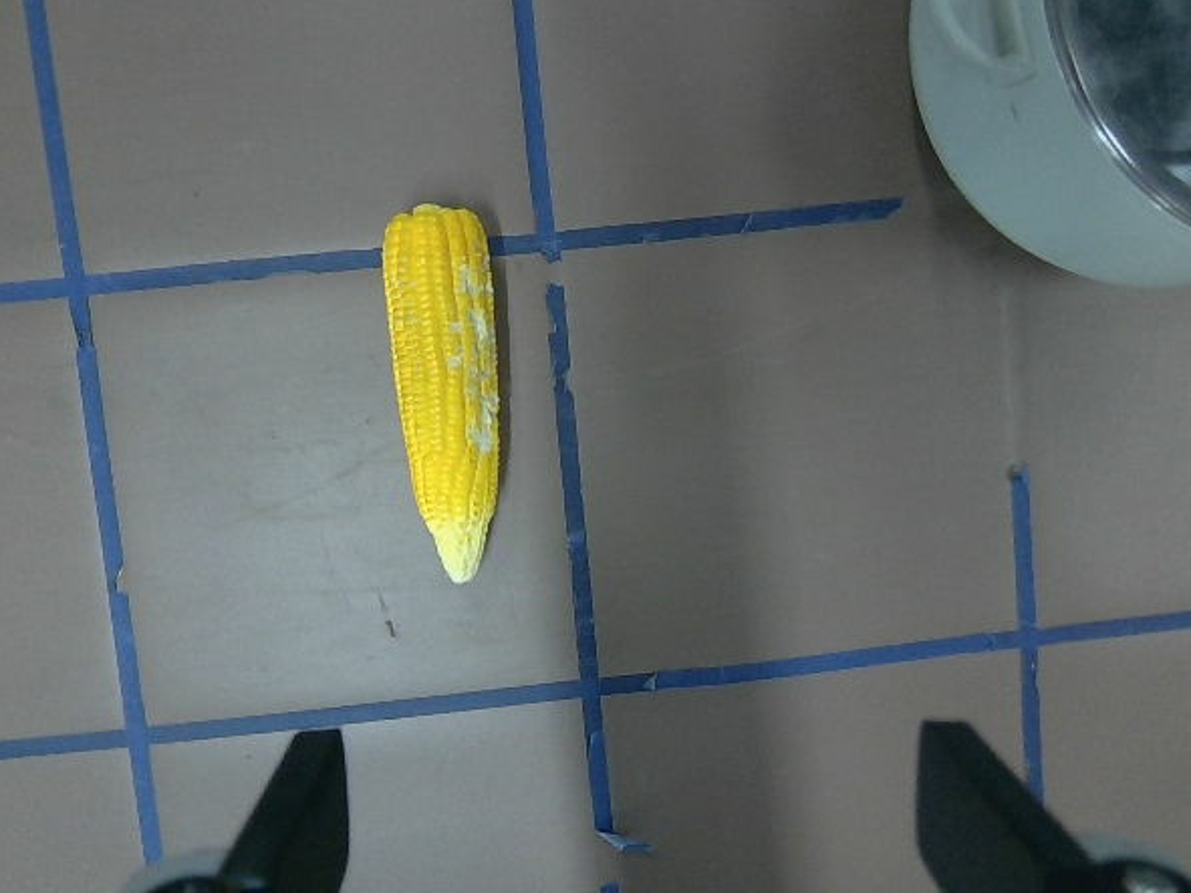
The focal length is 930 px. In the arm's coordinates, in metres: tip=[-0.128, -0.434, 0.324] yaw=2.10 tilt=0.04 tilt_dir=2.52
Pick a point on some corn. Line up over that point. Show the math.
Corn: at (436, 246)
Going straight down, the gripper lands at: (549, 464)
Offset right in the picture ≈ -0.055 m
Offset up in the picture ≈ 0.111 m
Picture right, in the arm's axes = (cos(yaw), sin(yaw)) = (cos(2.10), sin(2.10)) = (-0.505, 0.863)
Picture up, in the arm's axes = (-sin(yaw), cos(yaw)) = (-0.863, -0.505)
Move = offset right × picture right + offset up × picture up = -0.055 × (-0.505, 0.863) + 0.111 × (-0.863, -0.505) = (-0.068, -0.104) m
Target = tip + move = (-0.128, -0.434) + (-0.068, -0.104) = (-0.196, -0.538) m
Distance to move = √((-0.068)² + (-0.104)²) = 0.124 m
Lined up to begin with (within 0.02 m)? 0.124 ≥ 0.02, so no
